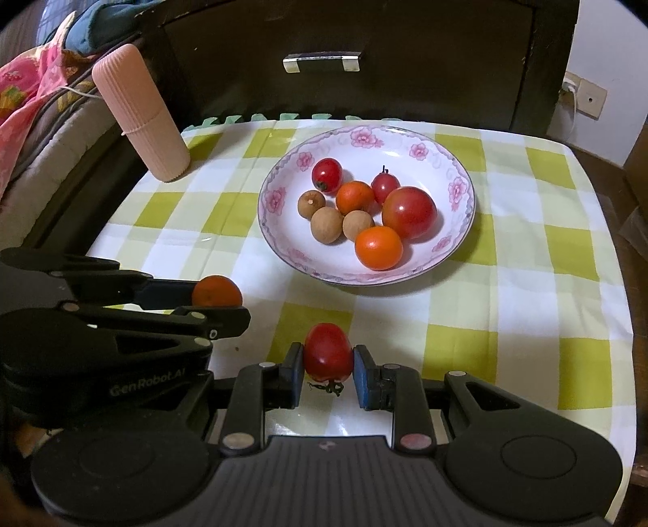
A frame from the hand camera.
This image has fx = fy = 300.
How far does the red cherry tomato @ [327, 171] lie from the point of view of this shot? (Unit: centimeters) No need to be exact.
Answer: Around 26 cm
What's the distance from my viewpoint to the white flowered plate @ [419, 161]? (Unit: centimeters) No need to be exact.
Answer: Around 27 cm
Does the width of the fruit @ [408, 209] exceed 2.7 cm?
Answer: Yep
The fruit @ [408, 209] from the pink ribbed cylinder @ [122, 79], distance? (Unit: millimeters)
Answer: Around 305 mm
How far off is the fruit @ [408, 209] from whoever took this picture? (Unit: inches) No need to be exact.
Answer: Around 8 in
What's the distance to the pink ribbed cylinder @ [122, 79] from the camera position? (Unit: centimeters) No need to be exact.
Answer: Around 20 cm
